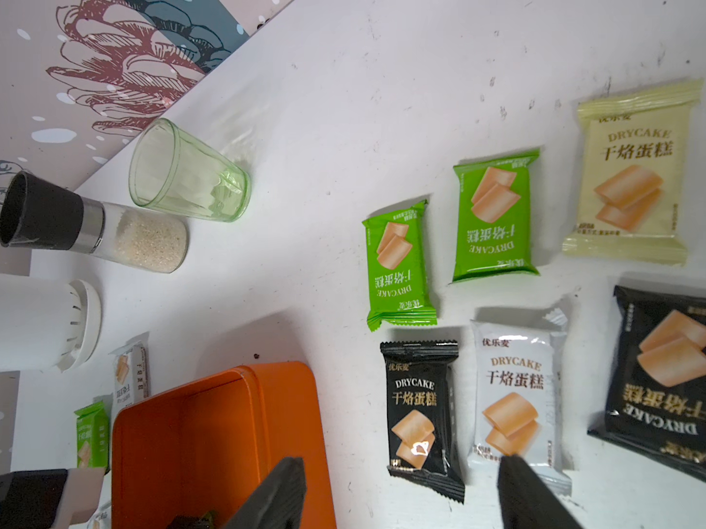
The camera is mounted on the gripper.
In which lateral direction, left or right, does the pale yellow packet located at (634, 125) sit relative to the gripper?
right
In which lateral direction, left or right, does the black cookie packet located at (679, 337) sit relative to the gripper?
right
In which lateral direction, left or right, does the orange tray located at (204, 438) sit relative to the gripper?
left
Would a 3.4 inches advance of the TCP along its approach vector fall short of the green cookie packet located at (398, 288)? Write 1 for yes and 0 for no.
1
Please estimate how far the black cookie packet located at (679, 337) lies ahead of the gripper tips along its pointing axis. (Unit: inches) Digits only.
2.6
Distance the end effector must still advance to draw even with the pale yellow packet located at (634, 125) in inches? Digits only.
5.1
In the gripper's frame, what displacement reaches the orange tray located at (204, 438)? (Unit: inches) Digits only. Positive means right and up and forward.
-7.3, -6.8, 6.1
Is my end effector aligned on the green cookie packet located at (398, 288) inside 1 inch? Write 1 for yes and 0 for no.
1
